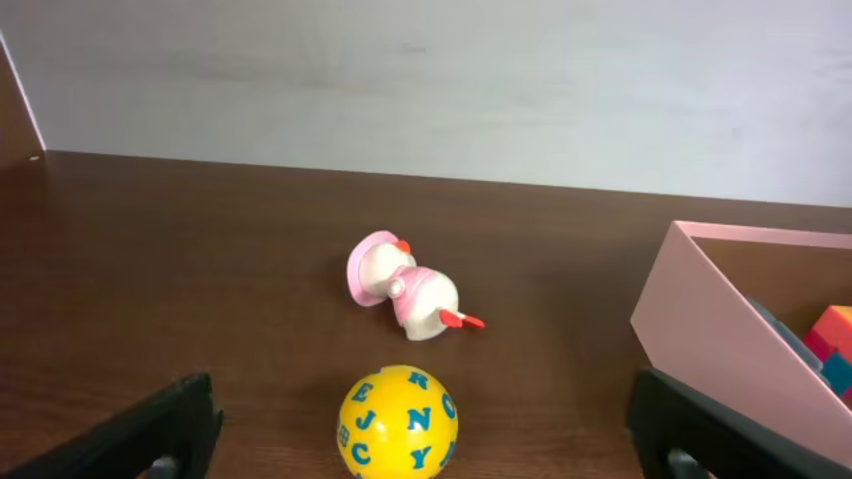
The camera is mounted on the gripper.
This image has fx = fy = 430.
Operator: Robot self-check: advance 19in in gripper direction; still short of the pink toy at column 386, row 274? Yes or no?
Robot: no
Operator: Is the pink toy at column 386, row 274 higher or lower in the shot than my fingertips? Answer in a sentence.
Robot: The pink toy at column 386, row 274 is higher in the shot.
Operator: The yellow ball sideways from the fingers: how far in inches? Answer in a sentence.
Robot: The lateral move that lines the hand up with the yellow ball is 0.6in to the left.
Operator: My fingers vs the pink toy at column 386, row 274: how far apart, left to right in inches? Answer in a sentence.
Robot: The side offset from the fingertips to the pink toy at column 386, row 274 works out to 1.3in to the left.
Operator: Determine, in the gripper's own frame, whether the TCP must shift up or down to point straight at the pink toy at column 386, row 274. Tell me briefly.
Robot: It's down in the gripper's frame.
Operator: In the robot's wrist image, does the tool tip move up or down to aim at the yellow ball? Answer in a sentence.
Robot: As shown by the wrist cam, the gripper reaches the yellow ball in aim by moving down.
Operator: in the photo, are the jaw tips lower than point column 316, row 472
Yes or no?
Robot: No.
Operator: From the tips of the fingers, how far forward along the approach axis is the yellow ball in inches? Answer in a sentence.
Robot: Looking down the gripper's axis, the fingertips are behind the yellow ball by 3.5in.
